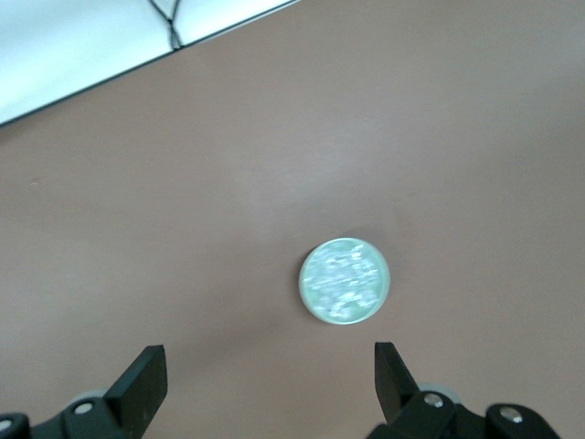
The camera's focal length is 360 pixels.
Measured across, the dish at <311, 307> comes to 5.6 inches.
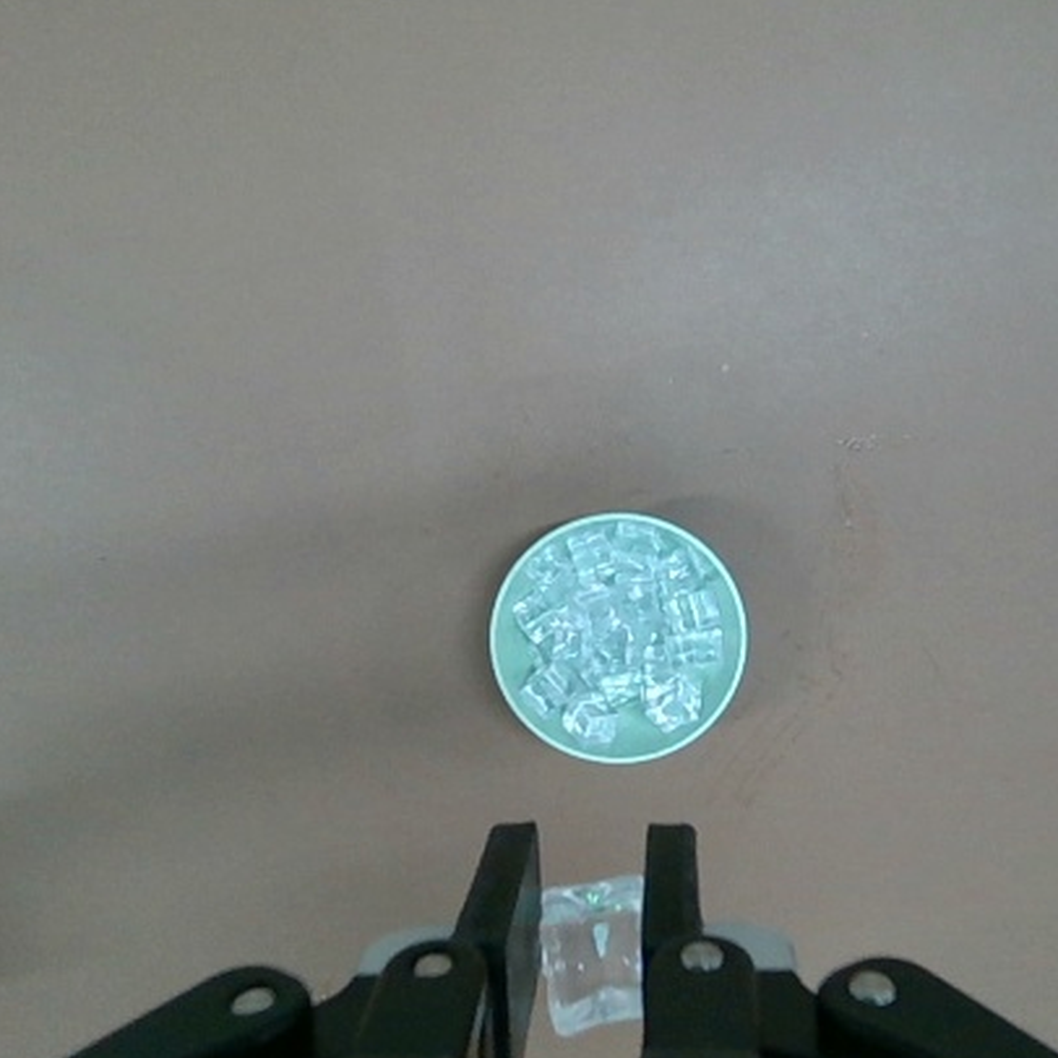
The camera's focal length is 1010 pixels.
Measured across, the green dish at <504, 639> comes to 5.3 inches.
